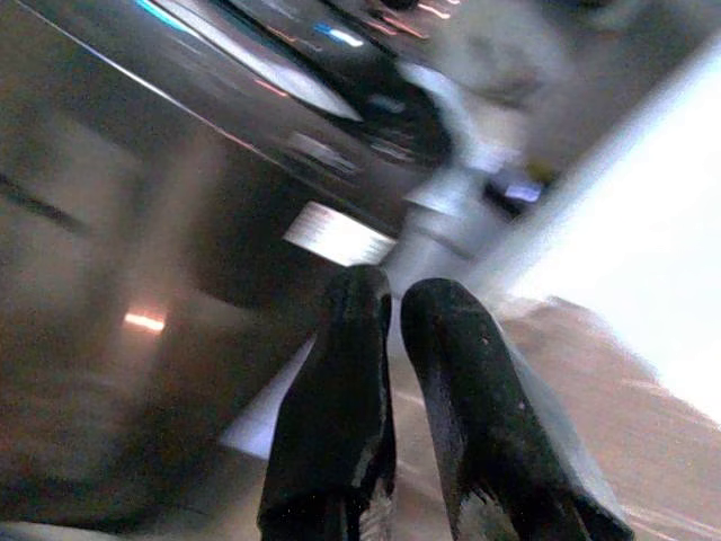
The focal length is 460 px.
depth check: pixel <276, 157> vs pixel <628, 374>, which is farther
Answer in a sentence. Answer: It would be pixel <276, 157>.
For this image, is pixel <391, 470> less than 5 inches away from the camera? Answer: yes
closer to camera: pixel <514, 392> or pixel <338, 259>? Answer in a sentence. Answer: The nearer one is pixel <514, 392>.
